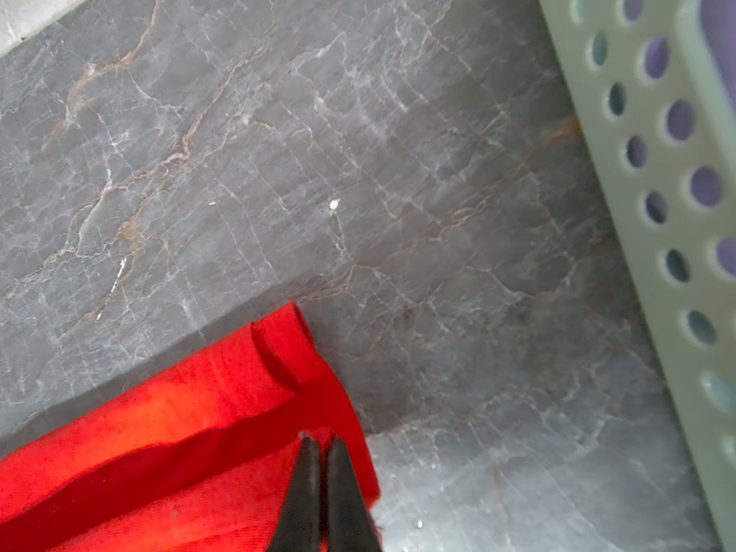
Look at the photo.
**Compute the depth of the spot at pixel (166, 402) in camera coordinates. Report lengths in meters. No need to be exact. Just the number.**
0.12

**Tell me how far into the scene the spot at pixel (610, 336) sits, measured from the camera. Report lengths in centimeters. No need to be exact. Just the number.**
11

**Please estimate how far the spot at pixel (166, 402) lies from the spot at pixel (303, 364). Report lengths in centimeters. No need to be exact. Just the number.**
7

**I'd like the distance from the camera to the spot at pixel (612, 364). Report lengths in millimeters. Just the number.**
111

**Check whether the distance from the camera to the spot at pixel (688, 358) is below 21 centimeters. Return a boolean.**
true

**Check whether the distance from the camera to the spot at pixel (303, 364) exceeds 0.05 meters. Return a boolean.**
true

